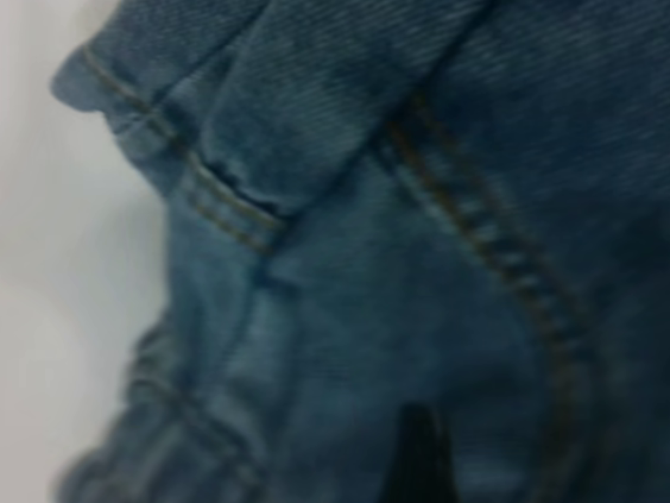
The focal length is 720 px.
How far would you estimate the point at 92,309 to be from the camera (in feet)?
0.797

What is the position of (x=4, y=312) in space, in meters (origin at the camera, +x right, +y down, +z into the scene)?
(-0.122, 0.022, 0.270)

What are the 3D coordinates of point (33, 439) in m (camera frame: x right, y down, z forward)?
(-0.125, 0.078, 0.304)

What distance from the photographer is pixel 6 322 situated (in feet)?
0.894

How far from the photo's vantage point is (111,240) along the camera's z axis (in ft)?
0.729

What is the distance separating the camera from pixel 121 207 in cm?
21.5

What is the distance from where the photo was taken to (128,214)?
0.215 m

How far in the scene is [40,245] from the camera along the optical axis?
0.785 ft

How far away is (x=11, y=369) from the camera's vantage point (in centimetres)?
28.7

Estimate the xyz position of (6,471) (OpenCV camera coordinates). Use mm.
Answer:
(-147, 99, 328)

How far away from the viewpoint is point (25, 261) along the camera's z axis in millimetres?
248

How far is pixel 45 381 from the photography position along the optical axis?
0.911ft
